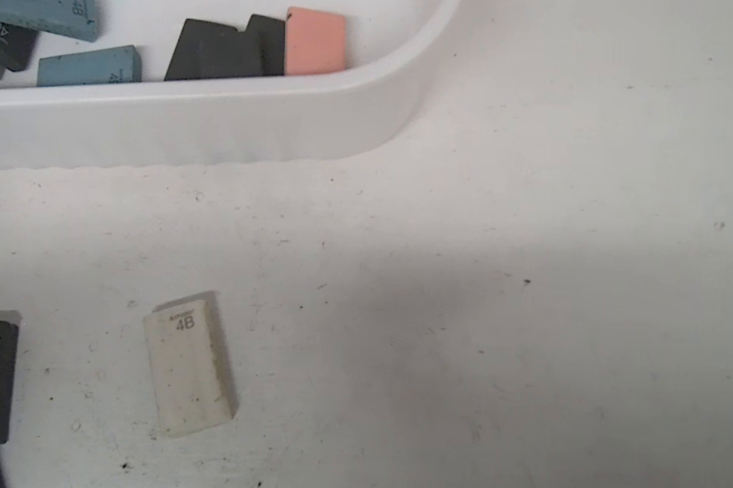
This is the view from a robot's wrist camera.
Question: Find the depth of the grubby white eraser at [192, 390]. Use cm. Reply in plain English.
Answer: The distance from the camera to the grubby white eraser at [192, 390] is 19.8 cm.

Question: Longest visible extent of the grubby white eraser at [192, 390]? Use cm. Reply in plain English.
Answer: The longest measurement of the grubby white eraser at [192, 390] is around 4.6 cm.

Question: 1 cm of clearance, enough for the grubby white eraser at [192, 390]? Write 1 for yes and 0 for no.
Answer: 0

